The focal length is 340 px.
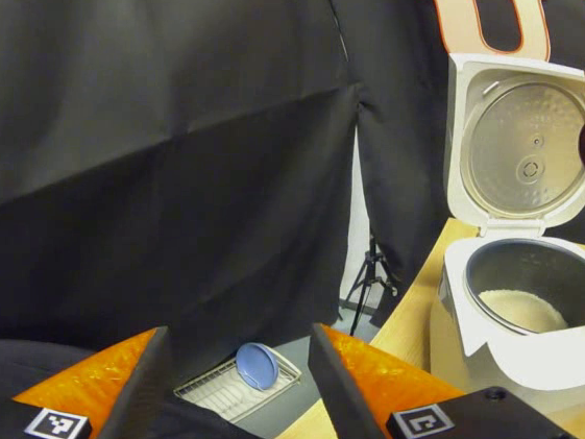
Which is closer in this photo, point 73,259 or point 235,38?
point 73,259

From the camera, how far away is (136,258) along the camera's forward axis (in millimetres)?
521

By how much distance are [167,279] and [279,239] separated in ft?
1.111

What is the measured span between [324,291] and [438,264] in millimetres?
712

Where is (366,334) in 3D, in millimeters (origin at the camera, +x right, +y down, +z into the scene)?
(364, 608, 1462)

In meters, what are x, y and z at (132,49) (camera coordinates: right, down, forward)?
(-0.224, -0.285, 0.387)

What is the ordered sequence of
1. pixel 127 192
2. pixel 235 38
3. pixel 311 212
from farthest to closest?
1. pixel 311 212
2. pixel 235 38
3. pixel 127 192

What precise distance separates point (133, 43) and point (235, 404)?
3.875 feet

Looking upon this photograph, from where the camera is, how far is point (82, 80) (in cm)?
34.5

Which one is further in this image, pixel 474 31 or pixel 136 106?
pixel 474 31

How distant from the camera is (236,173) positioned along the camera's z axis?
644 millimetres

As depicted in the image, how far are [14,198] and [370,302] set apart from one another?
1412 millimetres

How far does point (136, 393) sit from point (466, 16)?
0.964 m

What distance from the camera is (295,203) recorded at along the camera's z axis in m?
0.855

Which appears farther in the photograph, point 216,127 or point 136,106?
point 216,127

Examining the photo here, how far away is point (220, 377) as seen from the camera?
41.74 inches

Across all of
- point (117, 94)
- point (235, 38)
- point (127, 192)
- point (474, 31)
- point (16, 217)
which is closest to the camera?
point (16, 217)

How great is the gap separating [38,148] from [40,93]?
0.278 ft

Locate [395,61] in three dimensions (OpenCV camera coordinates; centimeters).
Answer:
(31.5, -49.8, 82.1)

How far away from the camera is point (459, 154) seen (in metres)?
0.370

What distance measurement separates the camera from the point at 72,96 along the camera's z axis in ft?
1.122

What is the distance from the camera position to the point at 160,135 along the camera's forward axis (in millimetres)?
469

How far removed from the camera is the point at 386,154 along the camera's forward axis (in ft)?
3.278
